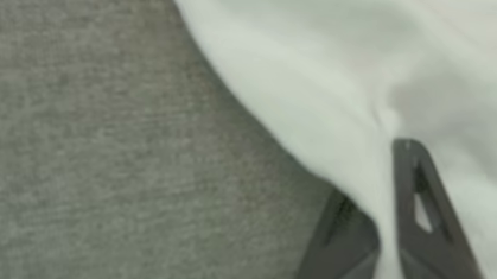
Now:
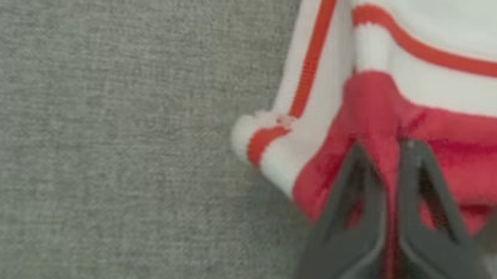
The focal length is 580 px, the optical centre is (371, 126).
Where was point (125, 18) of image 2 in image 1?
out of view
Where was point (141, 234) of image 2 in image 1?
out of view
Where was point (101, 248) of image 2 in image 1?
out of view
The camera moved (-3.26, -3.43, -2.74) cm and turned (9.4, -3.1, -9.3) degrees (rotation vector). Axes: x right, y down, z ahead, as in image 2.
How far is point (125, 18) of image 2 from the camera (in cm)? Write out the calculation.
Match in image 1: out of view, so can't triangulate
Depth by eye ≈ 14.0 cm
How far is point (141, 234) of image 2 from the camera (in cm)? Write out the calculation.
Match in image 1: out of view, so can't triangulate
Depth by eye ≈ 11.7 cm
